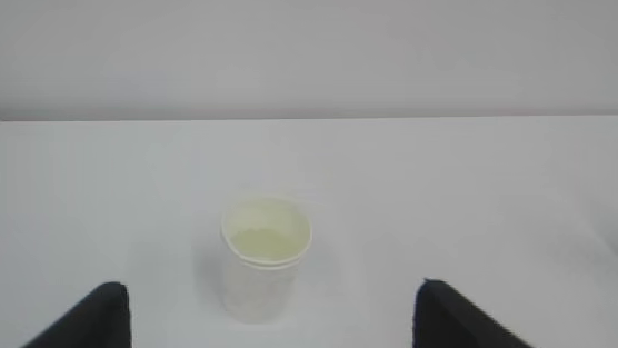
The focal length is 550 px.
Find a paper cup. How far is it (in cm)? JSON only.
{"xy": [266, 231], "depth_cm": 45.2}
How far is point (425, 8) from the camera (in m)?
0.633
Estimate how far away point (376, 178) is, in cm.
61.7
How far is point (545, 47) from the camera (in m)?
0.701
